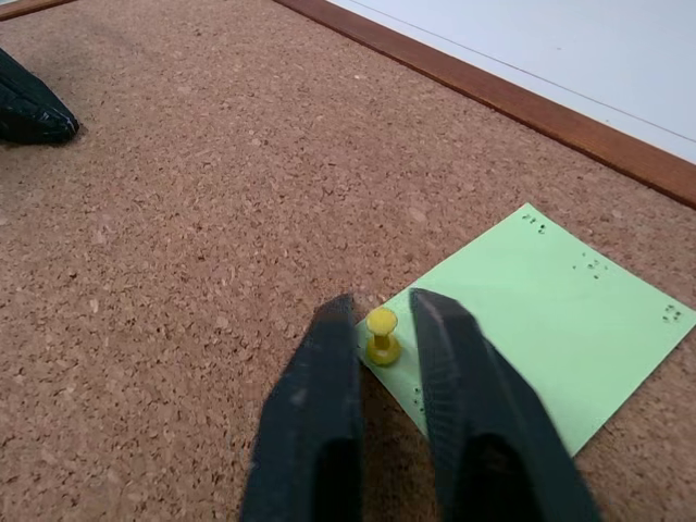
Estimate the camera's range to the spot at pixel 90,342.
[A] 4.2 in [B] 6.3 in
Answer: A
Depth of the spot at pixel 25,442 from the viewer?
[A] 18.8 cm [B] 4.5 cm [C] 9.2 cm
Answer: C
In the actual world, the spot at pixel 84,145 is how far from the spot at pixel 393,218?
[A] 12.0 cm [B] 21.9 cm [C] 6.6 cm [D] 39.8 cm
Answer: A
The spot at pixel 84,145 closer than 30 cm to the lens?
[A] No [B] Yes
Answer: B
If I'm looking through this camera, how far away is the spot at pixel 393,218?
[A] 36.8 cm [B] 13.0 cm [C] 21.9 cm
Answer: B
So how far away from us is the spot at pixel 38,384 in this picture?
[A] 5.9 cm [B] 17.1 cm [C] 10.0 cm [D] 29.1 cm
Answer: C
